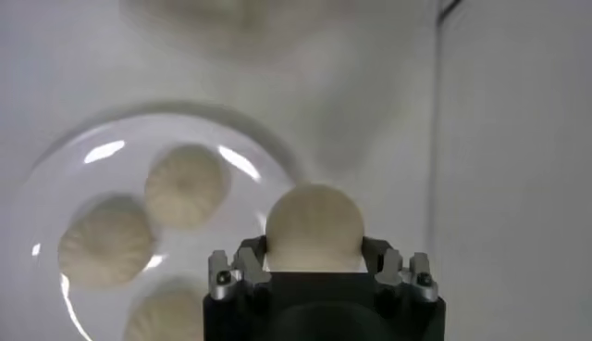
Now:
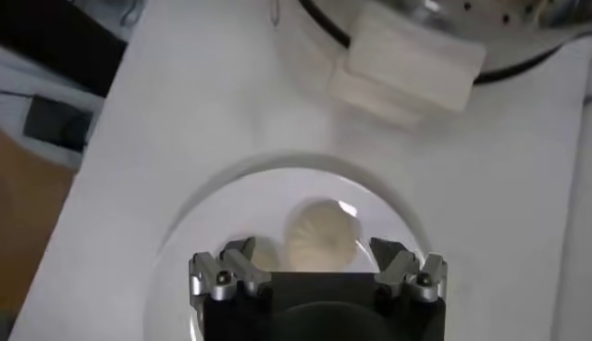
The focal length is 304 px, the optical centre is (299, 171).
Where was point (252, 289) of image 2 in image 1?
on the gripper
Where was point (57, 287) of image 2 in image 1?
out of view
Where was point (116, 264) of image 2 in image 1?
out of view
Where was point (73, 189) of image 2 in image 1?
out of view
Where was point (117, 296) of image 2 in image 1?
out of view
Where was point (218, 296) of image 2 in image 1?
on the gripper
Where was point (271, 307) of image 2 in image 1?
on the gripper
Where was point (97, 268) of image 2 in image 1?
out of view
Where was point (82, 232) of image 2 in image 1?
out of view
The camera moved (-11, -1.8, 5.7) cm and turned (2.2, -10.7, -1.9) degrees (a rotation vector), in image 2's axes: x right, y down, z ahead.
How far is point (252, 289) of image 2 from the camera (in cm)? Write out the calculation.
In image 1: it moves with the camera, so can't triangulate
Depth by eye ≈ 14.3 cm
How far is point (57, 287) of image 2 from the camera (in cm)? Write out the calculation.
In image 1: out of view, so can't triangulate
Depth by eye ≈ 31.0 cm
